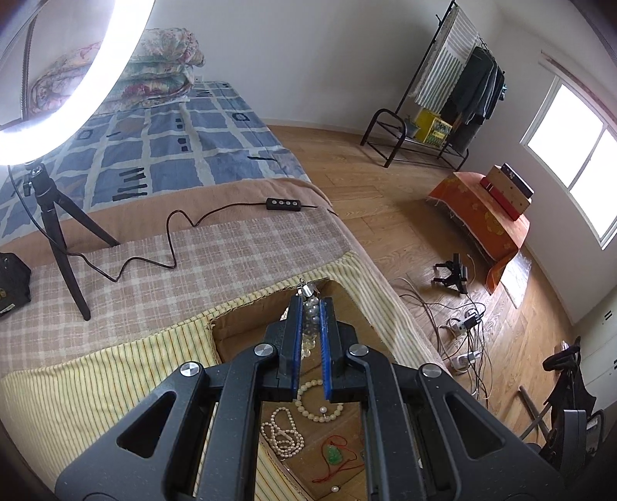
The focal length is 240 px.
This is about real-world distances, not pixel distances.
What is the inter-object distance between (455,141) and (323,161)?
1.505 meters

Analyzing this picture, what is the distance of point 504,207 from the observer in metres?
1.257

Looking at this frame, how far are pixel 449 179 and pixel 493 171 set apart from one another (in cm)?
44.0

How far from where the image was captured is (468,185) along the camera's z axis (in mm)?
1228

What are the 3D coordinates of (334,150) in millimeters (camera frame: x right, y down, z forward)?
(174, -634, 1535)

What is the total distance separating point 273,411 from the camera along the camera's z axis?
0.216m

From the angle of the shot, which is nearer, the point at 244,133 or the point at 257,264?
the point at 257,264

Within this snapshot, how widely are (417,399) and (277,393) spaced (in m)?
0.044

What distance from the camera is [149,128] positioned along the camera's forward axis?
0.550 meters

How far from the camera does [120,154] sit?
43.7 centimetres

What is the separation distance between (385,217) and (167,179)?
101.7 centimetres

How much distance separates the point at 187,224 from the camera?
356 millimetres

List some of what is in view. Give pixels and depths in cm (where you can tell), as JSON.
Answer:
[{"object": "box", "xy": [230, 327], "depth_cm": 24.9}, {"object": "tripod", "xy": [58, 239]}, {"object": "pearls", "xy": [308, 327], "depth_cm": 11.4}]

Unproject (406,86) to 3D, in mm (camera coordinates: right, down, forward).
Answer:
(877, -1421, 1680)

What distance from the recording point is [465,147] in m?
1.837

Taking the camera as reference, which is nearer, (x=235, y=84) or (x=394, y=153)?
(x=235, y=84)

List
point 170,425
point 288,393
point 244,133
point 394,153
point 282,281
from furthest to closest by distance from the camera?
point 394,153 → point 244,133 → point 282,281 → point 288,393 → point 170,425

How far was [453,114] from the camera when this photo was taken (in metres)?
1.703
